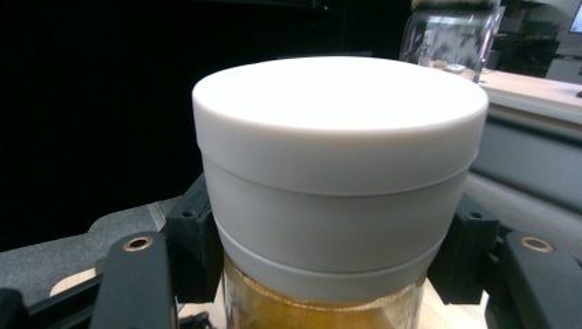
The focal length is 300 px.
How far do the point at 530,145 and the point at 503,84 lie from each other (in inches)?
14.75

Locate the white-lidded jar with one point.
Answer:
[339, 180]

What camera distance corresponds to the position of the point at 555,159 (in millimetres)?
1309

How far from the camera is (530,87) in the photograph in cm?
151.5

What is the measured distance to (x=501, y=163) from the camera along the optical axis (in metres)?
1.463

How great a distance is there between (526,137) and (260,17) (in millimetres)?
1326

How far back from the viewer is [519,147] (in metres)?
1.394

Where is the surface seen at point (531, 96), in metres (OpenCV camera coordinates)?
(1.077, -0.309, 1.316)

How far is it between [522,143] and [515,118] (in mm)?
121

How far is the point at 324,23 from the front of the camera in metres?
1.457

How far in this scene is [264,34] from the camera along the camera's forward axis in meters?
1.301

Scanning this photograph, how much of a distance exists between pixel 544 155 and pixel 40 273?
2213 millimetres

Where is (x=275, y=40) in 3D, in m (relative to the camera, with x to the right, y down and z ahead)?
(-0.066, -0.565, 1.337)

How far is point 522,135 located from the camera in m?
1.376

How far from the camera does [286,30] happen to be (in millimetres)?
1361
